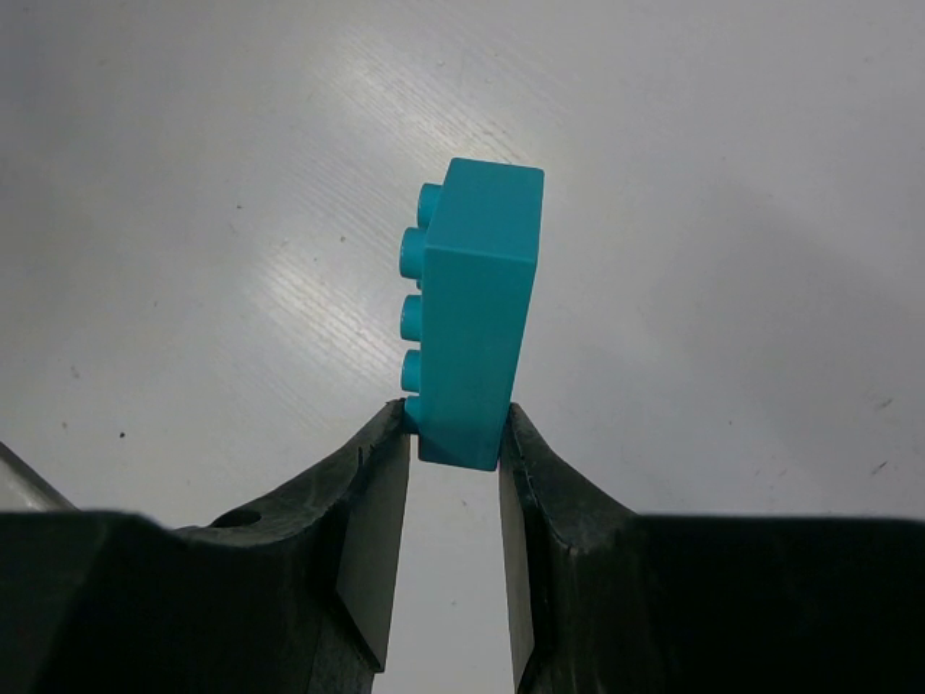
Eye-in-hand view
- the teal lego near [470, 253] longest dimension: 6.9 cm
